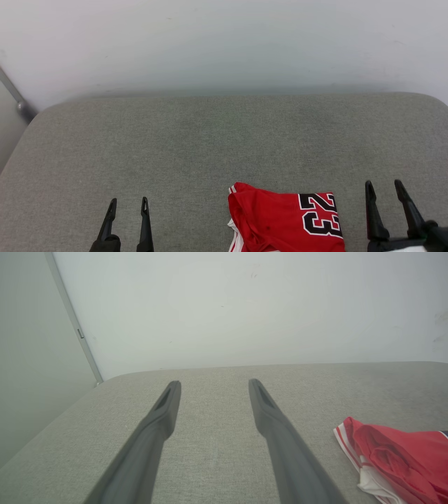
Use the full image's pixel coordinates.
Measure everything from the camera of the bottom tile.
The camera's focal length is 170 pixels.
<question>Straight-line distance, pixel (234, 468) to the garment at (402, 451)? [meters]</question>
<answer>I'd say 0.181 meters.</answer>
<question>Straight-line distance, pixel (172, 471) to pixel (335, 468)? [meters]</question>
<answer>I'd say 0.211 meters.</answer>
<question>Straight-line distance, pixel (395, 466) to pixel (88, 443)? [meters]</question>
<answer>I'd say 0.416 meters.</answer>
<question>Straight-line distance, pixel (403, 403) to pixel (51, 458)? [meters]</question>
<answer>I'd say 0.618 meters.</answer>
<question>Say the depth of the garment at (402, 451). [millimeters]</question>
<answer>I'd say 161 millimeters.</answer>
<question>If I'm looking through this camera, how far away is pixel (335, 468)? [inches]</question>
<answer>The depth is 8.4 inches.</answer>
